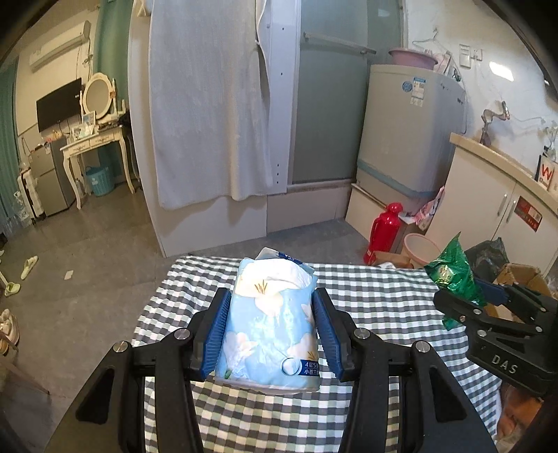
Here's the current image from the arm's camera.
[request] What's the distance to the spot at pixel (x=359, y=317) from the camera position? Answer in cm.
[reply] Around 27.4 centimetres.
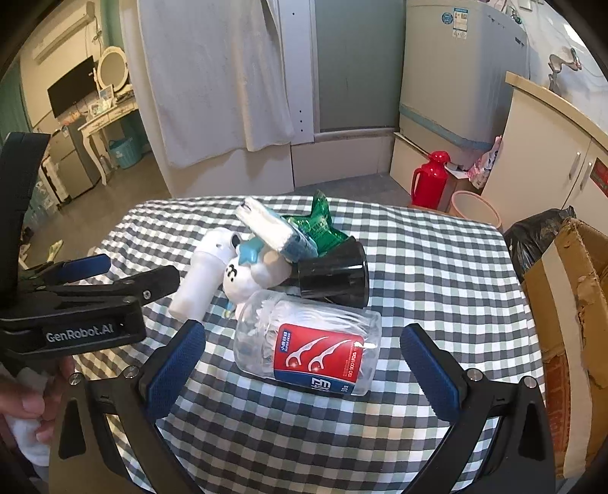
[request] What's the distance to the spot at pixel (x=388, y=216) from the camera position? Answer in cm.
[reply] Around 25.8 centimetres.
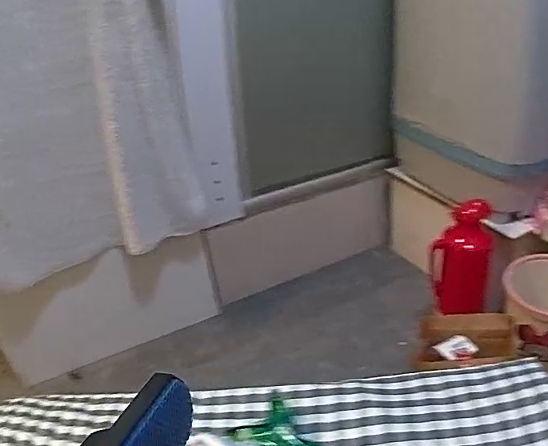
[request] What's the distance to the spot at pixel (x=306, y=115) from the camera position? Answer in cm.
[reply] Around 129.5 centimetres.
